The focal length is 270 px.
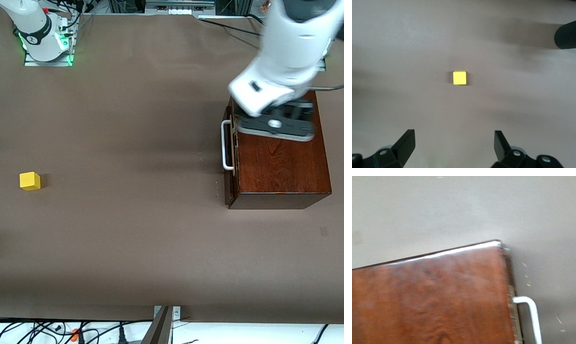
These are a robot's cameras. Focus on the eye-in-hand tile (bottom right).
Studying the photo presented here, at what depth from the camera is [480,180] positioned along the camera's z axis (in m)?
0.559

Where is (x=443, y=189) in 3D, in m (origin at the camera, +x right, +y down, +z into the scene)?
(-0.041, -0.144, 0.572)

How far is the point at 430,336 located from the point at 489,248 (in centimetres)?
14.9

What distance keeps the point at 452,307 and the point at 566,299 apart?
0.288 m

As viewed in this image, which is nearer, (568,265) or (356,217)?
(568,265)

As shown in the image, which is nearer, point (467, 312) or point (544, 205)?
point (467, 312)

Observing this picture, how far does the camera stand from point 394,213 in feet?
1.940

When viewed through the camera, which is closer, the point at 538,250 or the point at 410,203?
the point at 538,250

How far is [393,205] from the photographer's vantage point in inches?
23.25

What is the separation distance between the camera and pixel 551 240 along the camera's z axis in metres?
0.538

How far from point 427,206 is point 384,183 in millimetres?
106

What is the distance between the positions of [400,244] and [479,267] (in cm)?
28.7

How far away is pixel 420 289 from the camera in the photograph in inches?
14.57

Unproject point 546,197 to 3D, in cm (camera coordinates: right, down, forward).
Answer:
(16.4, -12.3, 53.8)

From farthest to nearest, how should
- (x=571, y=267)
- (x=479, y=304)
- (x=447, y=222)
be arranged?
(x=447, y=222), (x=571, y=267), (x=479, y=304)

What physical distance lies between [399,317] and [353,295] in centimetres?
7.5

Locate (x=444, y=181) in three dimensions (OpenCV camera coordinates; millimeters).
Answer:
(-39, -159, 571)

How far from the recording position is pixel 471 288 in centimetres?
35.8

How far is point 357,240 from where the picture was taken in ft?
1.994

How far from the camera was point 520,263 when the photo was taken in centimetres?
55.0

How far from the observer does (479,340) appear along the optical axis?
14.12 inches

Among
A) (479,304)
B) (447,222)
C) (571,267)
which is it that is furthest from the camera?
(447,222)

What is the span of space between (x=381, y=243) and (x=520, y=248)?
0.999 feet
